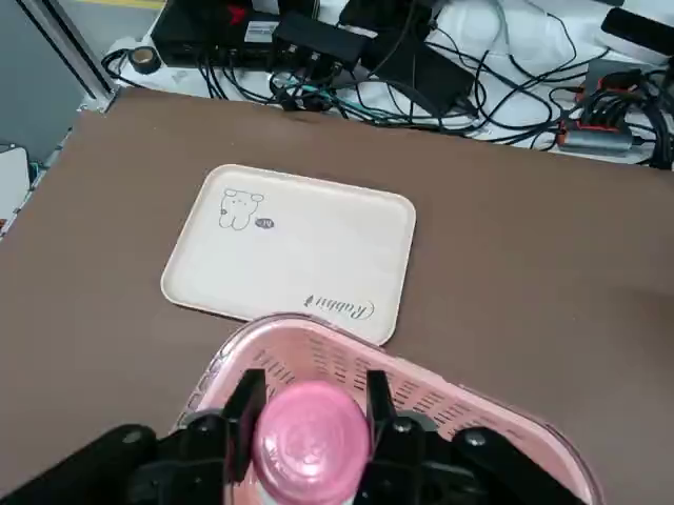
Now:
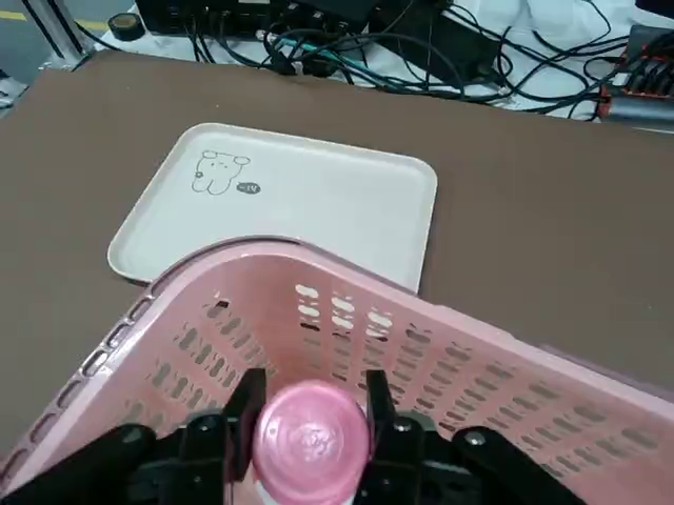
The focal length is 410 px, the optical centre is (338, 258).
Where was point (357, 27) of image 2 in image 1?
[350, 66]
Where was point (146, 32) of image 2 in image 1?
[163, 64]
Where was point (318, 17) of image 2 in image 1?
[315, 59]
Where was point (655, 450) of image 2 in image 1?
[521, 443]
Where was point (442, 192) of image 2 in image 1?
[421, 221]
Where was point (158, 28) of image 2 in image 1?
[173, 61]
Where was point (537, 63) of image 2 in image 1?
[510, 90]
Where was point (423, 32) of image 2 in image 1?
[409, 66]
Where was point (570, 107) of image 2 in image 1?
[533, 137]
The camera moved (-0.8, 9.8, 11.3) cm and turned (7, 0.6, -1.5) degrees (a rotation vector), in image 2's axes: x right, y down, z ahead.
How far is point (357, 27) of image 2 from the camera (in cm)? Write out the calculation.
In image 1: (350, 66)
Lens distortion: small
With the camera's turn undone = (350, 66) rotated by (-7, -0.6, 1.5) degrees = (349, 124)
Parallax in y = 124 - 27 = 97 px
Pixels from centre = 124 - 258 = -134 px
Depth = (focal length · move down - pixels from centre · move ahead) / parallax = (410 · 9.8 - (-134) · 11.3) / 97 = (4018 - (-1514.2)) / 97 = 5532.2 / 97 = 57.0 cm
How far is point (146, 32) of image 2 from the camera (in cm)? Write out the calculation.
In image 1: (163, 64)
Lens distortion: small
With the camera's turn undone = (163, 64) rotated by (-7, -0.6, 1.5) degrees = (171, 117)
Parallax in y = 117 - 32 = 85 px
Pixels from centre = 117 - 258 = -141 px
Depth = (focal length · move down - pixels from centre · move ahead) / parallax = (410 · 9.8 - (-141) · 11.3) / 85 = (4018 - (-1593.3)) / 85 = 5611.3 / 85 = 66.0 cm
